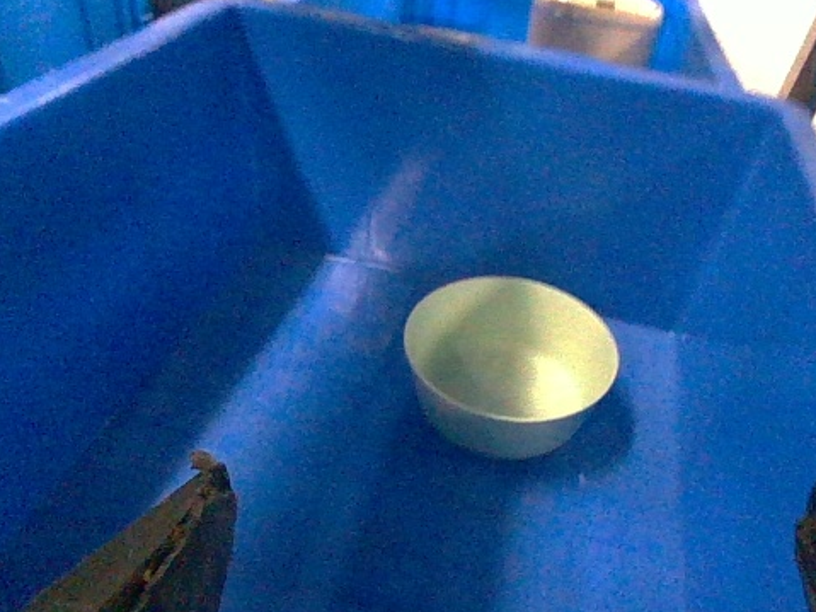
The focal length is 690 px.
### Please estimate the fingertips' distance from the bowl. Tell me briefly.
roughly 34.5 centimetres

